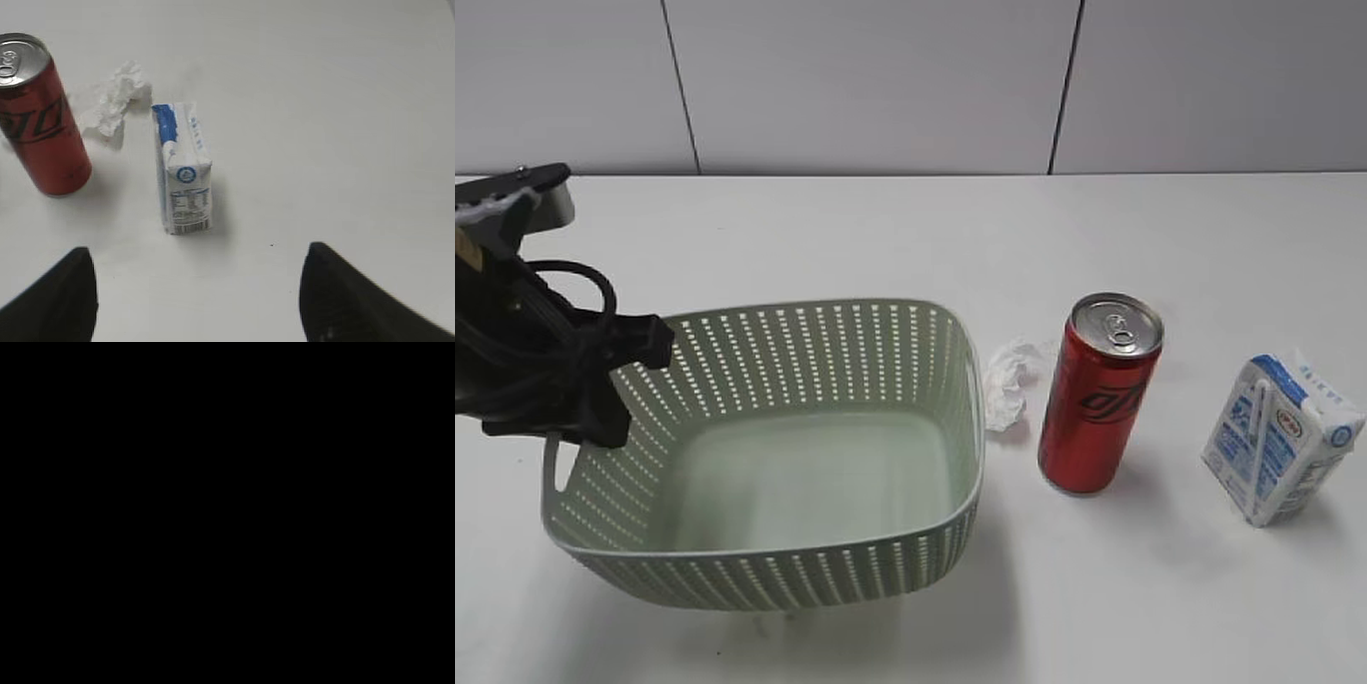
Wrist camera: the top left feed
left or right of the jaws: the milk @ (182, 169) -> left
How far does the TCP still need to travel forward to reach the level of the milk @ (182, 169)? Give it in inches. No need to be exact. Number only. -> 7
